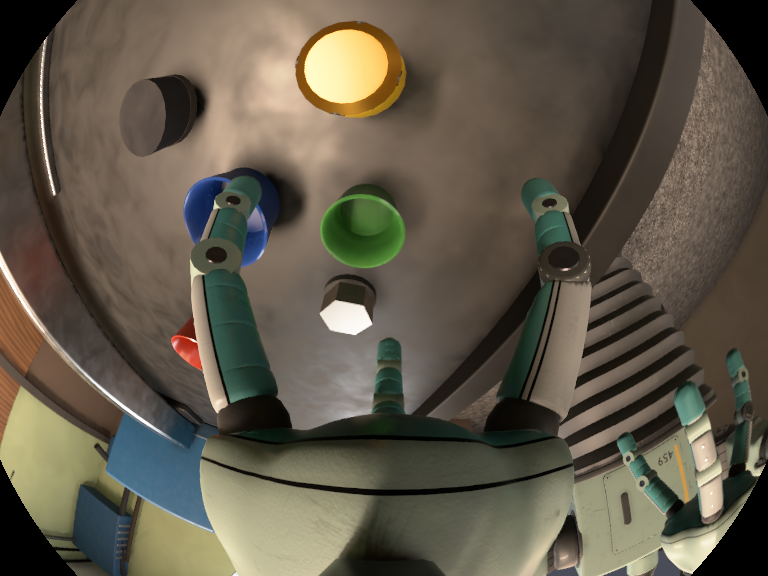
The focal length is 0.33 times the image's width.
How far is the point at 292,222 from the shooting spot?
20.9cm

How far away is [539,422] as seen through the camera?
0.042 meters

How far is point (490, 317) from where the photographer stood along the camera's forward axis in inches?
11.27

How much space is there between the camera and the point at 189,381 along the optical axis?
49.7 cm

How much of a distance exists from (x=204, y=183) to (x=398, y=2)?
188mm

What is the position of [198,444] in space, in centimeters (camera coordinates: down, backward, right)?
(68.8, -75.2, -81.6)

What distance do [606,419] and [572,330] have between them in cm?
35.6

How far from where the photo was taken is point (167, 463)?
619 millimetres

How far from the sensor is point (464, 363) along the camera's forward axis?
1.128 ft

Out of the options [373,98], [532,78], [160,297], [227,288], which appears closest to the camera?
[227,288]

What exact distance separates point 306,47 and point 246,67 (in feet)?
0.326

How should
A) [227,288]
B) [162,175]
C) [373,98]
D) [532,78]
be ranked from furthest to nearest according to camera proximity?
[162,175], [532,78], [373,98], [227,288]

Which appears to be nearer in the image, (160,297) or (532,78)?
(532,78)

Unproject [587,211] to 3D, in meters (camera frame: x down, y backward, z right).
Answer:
(-0.068, -0.168, 0.181)

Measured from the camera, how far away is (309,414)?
53.7cm

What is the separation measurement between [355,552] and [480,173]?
21.3cm

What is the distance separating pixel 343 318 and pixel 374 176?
0.133 meters

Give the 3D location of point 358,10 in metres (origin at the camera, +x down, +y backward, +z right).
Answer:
(-0.183, -0.094, -0.017)

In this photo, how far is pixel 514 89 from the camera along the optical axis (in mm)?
126

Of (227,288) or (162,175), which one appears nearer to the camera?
(227,288)

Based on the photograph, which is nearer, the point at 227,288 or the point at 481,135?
the point at 227,288

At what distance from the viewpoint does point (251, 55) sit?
0.360ft

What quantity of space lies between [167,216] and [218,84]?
0.153m
